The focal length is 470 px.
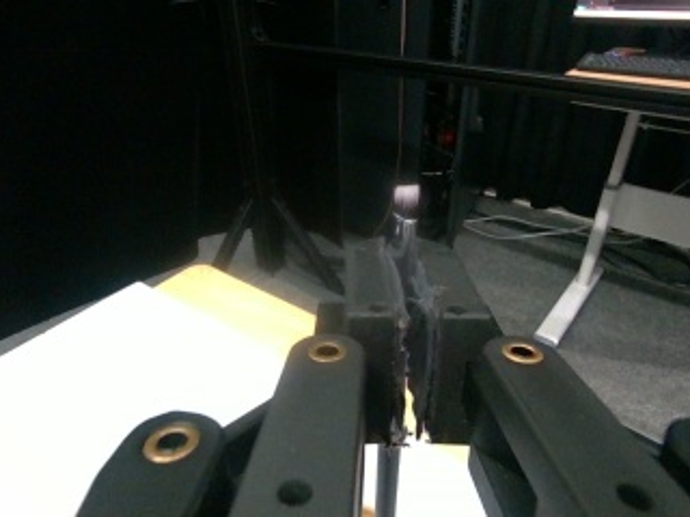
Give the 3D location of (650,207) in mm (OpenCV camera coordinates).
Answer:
(895, -148, 1354)

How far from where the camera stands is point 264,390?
1.508 ft

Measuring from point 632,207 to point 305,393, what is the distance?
5.215ft

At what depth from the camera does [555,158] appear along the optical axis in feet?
6.367

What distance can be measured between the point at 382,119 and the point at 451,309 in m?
1.471

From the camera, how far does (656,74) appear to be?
0.979 m

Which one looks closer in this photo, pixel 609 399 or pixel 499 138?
pixel 609 399

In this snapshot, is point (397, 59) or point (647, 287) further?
point (647, 287)

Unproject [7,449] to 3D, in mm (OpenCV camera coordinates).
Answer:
(-294, 167, 407)

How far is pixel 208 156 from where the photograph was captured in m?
1.458

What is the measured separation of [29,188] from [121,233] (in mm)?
262

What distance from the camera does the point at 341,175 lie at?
4.977ft

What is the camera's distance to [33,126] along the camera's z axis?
0.949m

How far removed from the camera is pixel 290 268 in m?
1.730

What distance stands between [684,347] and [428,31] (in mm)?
1212

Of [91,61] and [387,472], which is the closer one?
[387,472]

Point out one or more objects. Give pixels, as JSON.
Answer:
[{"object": "brush", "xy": [404, 216]}]

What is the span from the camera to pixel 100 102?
1.053 meters
